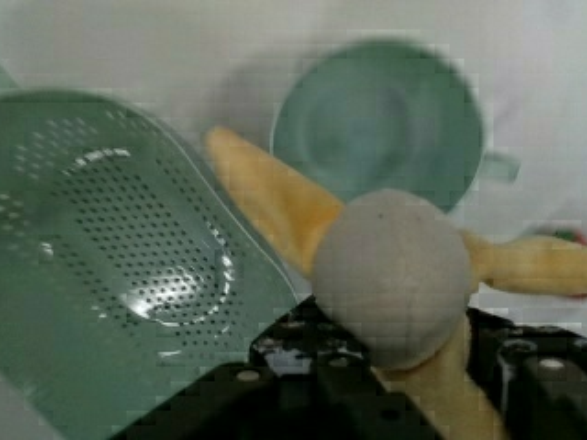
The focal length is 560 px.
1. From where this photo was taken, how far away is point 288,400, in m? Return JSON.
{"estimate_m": 0.109}
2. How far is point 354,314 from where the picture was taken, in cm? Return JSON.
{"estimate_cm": 13.3}
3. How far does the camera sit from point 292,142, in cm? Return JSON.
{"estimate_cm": 39.7}
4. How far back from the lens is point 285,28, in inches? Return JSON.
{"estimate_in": 16.0}
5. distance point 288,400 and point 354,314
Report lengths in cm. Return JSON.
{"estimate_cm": 3.1}
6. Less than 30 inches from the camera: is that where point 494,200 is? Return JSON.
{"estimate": true}
